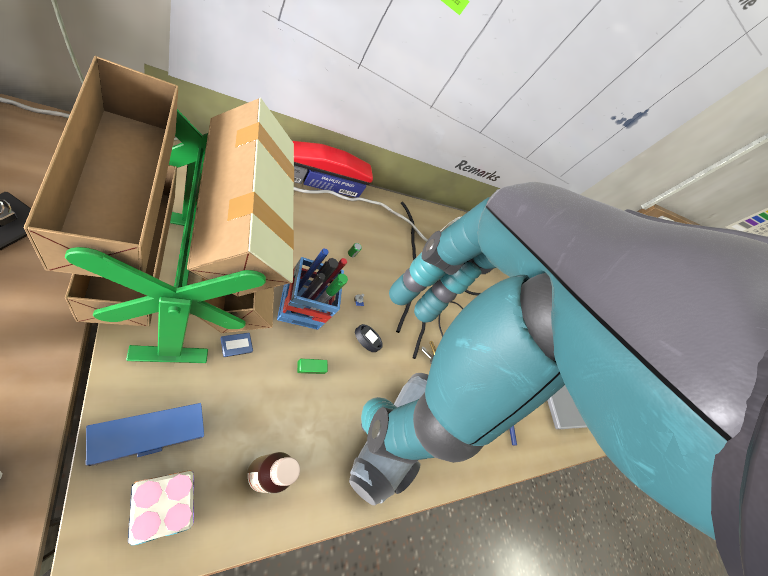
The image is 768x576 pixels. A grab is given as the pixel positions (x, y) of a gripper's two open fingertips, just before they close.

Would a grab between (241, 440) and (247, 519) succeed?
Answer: No

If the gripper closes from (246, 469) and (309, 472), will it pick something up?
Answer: Yes

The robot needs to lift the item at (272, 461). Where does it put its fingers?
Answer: [[270, 508], [274, 438]]

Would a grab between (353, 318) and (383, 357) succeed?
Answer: Yes

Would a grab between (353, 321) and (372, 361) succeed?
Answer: Yes

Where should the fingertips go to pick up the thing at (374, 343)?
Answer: [[353, 322], [378, 356]]

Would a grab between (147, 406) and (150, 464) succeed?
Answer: Yes

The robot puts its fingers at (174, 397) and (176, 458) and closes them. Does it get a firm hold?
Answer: Yes

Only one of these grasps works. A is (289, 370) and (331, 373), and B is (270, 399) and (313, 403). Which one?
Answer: A

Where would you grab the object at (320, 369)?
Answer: [[311, 354], [311, 381]]

